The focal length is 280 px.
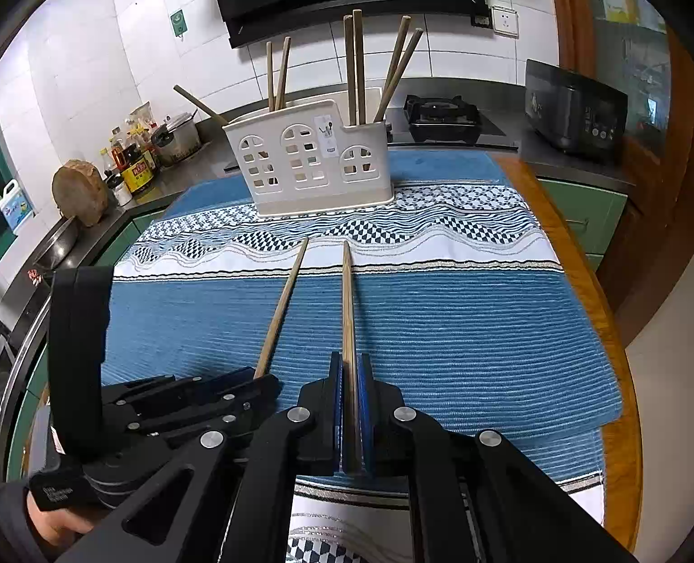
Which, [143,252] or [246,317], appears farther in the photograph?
[143,252]

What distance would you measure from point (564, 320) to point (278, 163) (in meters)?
0.347

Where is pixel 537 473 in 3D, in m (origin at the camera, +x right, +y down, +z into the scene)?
(0.049, 0.048, 0.046)

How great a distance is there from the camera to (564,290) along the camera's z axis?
0.201m

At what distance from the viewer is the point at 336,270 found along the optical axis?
0.273 metres

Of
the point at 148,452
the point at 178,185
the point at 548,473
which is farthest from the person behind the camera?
the point at 178,185

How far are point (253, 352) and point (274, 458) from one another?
0.177m

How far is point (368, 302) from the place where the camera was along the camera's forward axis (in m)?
0.239

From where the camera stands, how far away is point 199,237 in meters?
0.382

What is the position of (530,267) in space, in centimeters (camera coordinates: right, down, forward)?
(17.6, -1.5, 22.7)

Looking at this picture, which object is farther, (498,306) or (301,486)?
(498,306)

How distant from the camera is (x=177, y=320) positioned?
0.873 feet

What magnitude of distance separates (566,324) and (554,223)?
17.5cm

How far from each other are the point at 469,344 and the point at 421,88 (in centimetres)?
96.7

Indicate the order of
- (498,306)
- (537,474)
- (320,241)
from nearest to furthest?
1. (537,474)
2. (498,306)
3. (320,241)

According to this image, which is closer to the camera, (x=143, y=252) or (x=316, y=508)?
(x=316, y=508)

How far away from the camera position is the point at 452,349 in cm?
19.3

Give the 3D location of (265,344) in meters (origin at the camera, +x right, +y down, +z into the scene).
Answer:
(-0.068, 0.052, 0.221)

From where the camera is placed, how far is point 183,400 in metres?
0.154

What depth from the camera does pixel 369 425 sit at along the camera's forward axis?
7.6 centimetres

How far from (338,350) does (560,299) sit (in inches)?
7.99

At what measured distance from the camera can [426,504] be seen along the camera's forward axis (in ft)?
0.142

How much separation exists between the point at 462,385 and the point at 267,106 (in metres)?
1.143
